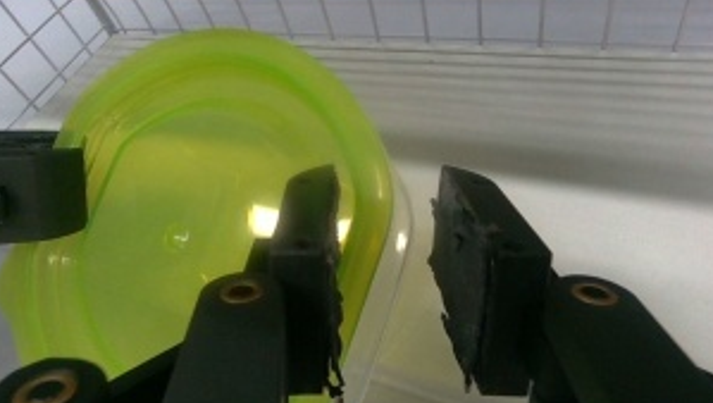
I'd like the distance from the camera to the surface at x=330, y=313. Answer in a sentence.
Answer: The distance between the lens and the surface at x=330, y=313 is 7.6 cm.
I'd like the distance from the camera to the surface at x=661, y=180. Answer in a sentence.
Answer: The distance between the lens and the surface at x=661, y=180 is 17.5 cm.
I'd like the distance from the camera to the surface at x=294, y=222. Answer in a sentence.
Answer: The distance between the lens and the surface at x=294, y=222 is 8.2 cm.
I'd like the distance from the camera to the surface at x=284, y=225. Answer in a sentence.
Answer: The distance between the lens and the surface at x=284, y=225 is 8.2 cm.
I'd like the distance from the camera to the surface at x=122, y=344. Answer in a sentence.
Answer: The distance between the lens and the surface at x=122, y=344 is 12.0 cm.
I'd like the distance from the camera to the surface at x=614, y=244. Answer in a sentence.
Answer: The distance between the lens and the surface at x=614, y=244 is 16.5 cm.
